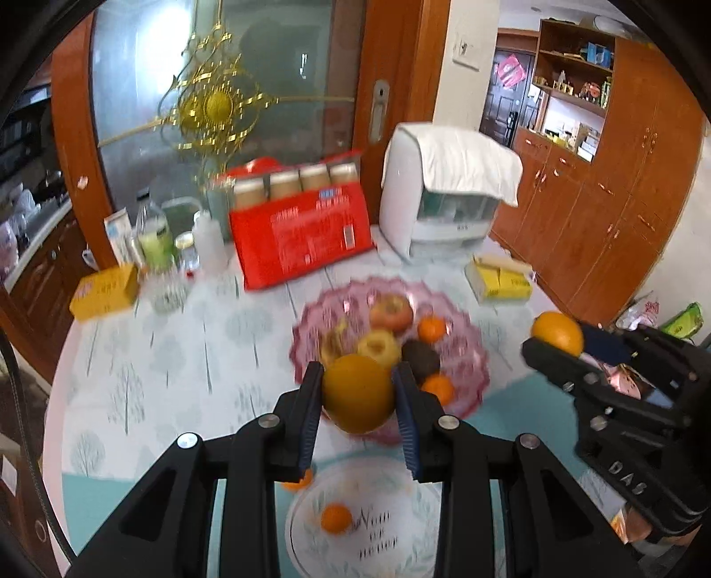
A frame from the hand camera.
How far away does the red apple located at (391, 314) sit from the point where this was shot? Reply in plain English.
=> The picture puts the red apple located at (391, 314) at a depth of 39.6 cm.
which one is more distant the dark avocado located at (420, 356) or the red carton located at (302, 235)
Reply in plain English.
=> Given the dark avocado located at (420, 356) and the red carton located at (302, 235), the farther one from the lens is the red carton.
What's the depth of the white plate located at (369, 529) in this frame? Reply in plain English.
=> The white plate located at (369, 529) lies at roughly 24.3 cm from the camera.
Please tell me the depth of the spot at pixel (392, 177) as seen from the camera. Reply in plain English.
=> The estimated depth of the spot at pixel (392, 177) from the camera is 52.4 cm.
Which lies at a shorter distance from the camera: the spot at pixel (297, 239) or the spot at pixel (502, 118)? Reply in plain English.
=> When the spot at pixel (297, 239) and the spot at pixel (502, 118) are compared by distance to the camera, the closer is the spot at pixel (297, 239).
